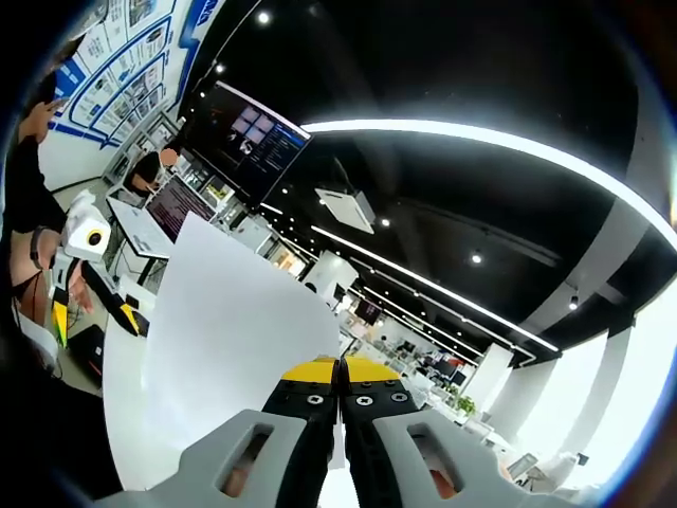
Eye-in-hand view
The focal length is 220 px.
please estimate depth for the surface at (381, 129)
(in m) Answer in a sentence.
Its depth is about 1.79m.
Which is farther out, the surface at (216, 153) or the surface at (315, 162)? Answer in a sentence.
The surface at (315, 162) is more distant.
So how far away from us is the surface at (269, 202) in this picture, in m? Tell me briefly.
Around 5.25m.
How far is it from the surface at (216, 153) over to the surface at (381, 129), in m? Tell me briefly.
Roughly 1.56m in a straight line.
Along the viewing direction, how far away is the surface at (349, 330), in m? Tell me briefly.
Close to 4.02m.
Judging from the image, how far is the surface at (371, 191) from the surface at (419, 118), in m? Tell me briefly.
Straight line: 2.03m.
What distance separates the surface at (371, 191) from the camera, in m? Tell me briefly.
Depth: 3.44m.
Distance of the surface at (315, 162) relative to the surface at (269, 202), in m? Answer in a sentence.
I get 2.08m.
